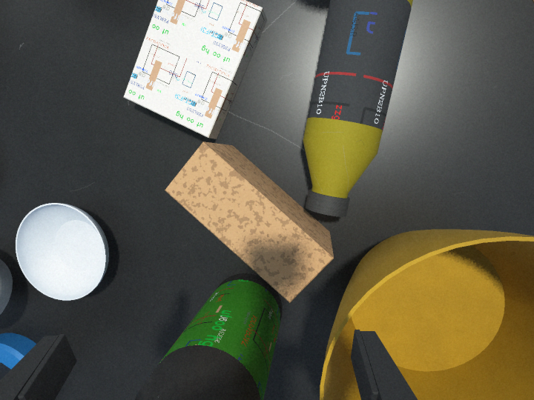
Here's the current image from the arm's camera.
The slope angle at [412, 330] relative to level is 0°.
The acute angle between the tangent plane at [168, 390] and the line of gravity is 26°.
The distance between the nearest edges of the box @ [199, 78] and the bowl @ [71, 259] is 9.9 centimeters.
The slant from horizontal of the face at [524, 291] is 77°.
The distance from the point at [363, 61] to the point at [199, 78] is 11.9 centimeters.
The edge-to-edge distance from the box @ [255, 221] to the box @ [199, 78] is 1.4 centimeters.
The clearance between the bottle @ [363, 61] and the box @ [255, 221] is 0.5 centimeters.
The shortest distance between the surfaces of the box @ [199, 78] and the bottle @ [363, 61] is 4.6 centimeters.
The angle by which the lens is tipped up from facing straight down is 11°.
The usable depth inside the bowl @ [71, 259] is 2.2 centimeters.
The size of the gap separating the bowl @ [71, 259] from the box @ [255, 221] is 9.0 centimeters.
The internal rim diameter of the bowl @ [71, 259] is 8.3 centimeters.
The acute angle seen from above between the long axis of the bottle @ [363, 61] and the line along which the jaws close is 78°.
